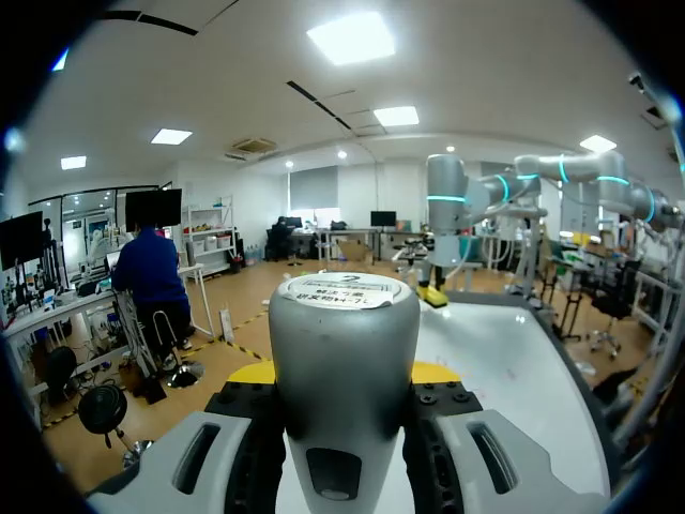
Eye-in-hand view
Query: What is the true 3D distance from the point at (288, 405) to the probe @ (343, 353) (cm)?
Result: 3.5 centimetres
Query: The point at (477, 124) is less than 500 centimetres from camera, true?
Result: Yes
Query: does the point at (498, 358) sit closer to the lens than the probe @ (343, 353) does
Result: No
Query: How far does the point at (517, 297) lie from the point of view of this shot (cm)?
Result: 71.4 centimetres
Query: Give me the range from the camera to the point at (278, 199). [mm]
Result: 5766 millimetres
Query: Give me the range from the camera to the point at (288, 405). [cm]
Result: 7.0 centimetres
